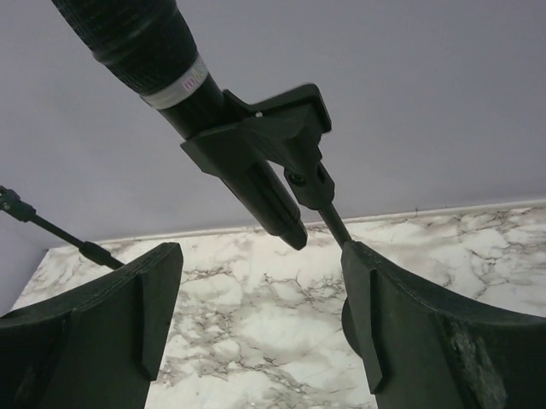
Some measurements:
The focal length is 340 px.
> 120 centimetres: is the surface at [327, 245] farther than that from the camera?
Nope
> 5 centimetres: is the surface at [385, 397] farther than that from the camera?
Yep
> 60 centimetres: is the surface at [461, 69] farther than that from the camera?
Nope
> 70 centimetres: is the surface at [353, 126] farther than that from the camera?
Nope
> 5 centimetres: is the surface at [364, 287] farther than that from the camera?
Yep
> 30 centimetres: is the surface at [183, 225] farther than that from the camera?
Yep
